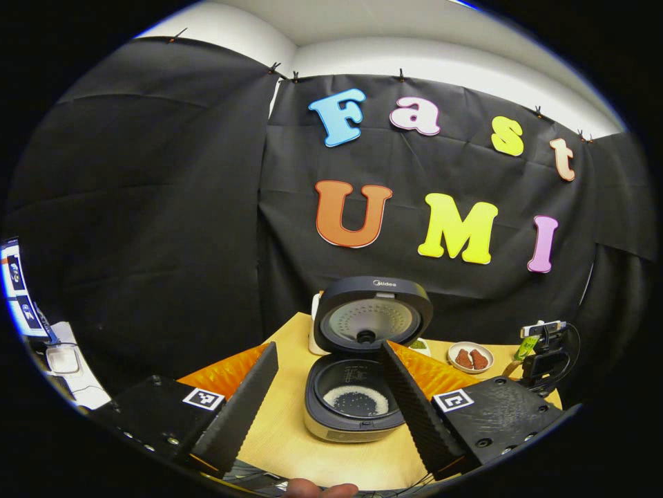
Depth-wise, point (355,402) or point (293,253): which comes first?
point (355,402)
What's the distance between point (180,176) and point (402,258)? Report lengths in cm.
91.9 cm
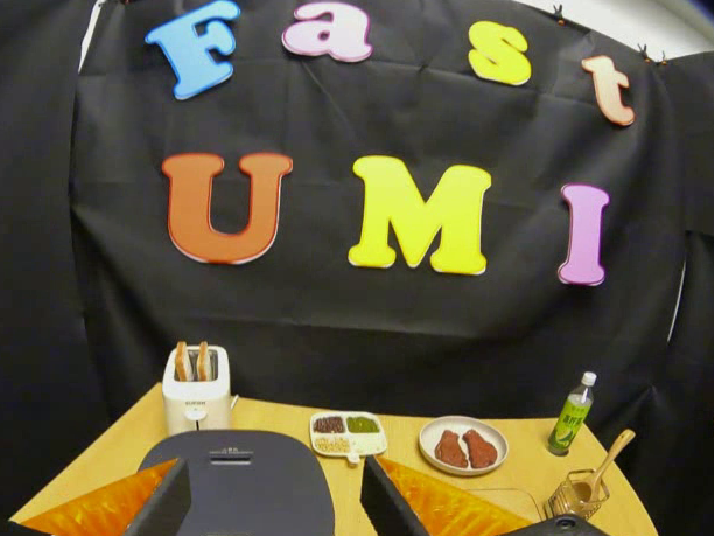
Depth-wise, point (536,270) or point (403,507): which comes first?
point (403,507)
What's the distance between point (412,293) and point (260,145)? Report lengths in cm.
54.2 cm
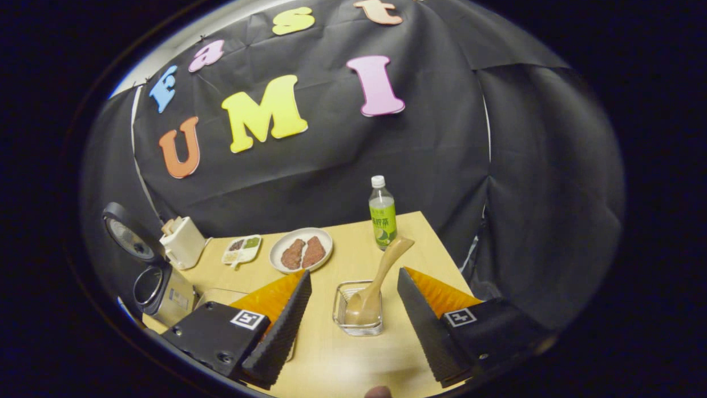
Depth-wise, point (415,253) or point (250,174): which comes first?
point (415,253)
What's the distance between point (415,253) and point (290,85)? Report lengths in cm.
81.7 cm
